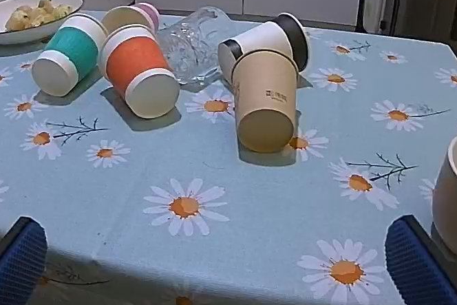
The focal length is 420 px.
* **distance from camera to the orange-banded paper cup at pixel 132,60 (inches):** 16.9
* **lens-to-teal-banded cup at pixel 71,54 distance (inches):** 18.3
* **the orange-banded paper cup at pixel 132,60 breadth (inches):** 2.4
